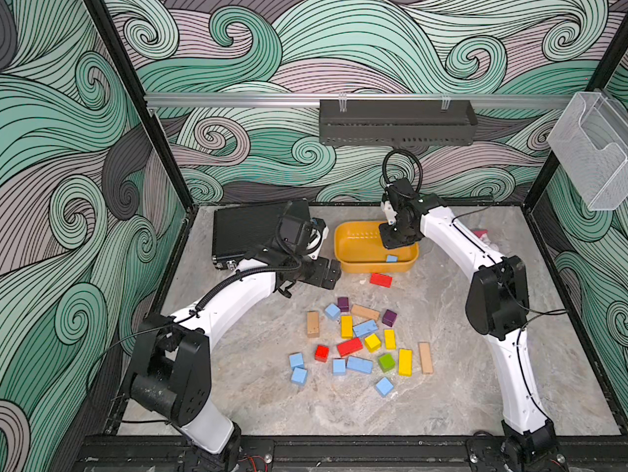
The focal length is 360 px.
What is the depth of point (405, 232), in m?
0.84
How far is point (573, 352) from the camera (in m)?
0.90
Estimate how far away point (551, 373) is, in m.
0.87
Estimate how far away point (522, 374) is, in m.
0.63
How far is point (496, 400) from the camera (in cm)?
83.1
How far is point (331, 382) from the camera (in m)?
0.86
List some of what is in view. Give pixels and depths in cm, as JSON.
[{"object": "blue cube", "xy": [299, 375], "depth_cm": 84.0}, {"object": "clear acrylic holder", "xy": [600, 150], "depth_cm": 79.9}, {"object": "yellow block small upright", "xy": [390, 335], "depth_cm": 92.4}, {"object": "red long block", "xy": [353, 345], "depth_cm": 91.1}, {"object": "purple cube", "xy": [389, 317], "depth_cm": 94.7}, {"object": "blue cube", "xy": [384, 387], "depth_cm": 82.4}]
